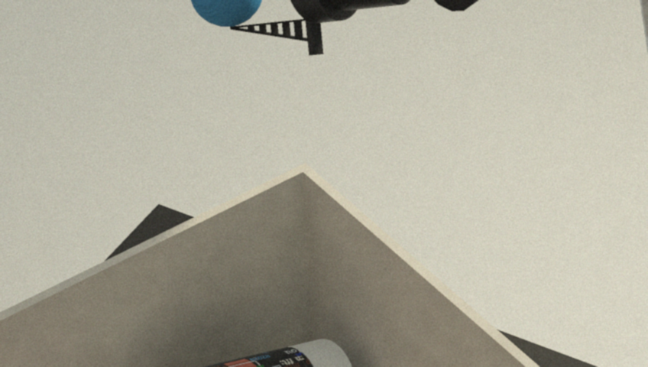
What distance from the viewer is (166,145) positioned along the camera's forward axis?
3269 millimetres

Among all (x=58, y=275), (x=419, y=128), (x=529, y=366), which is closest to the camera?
(x=529, y=366)

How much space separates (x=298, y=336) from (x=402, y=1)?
37.1cm

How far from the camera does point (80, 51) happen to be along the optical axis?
11.469 ft

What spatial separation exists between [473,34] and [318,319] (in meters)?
1.89

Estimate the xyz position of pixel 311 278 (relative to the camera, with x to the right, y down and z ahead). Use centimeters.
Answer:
(-1.2, 8.7, 165.6)

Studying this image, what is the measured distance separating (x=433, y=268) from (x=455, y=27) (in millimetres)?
685

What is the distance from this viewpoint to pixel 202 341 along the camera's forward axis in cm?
161.7

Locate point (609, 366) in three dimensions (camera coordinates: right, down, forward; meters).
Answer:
(0.447, 0.286, 2.822)

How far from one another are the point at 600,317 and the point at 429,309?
57.77 inches

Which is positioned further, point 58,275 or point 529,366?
point 58,275

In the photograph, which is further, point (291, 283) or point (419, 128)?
point (419, 128)

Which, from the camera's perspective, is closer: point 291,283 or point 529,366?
point 529,366

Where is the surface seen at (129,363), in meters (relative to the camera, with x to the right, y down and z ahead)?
(-0.170, 0.157, 1.572)

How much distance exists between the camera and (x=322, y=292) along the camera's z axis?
1647mm

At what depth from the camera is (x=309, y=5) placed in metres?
1.51

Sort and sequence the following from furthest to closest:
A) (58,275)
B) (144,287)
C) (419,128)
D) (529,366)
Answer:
(419,128)
(58,275)
(144,287)
(529,366)

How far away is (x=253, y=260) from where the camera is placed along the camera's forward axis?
5.250 ft

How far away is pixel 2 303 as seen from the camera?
2970 millimetres

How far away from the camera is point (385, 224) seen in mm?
3090

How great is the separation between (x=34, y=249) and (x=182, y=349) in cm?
150.9

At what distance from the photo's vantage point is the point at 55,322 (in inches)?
58.60

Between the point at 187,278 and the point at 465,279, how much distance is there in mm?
1466
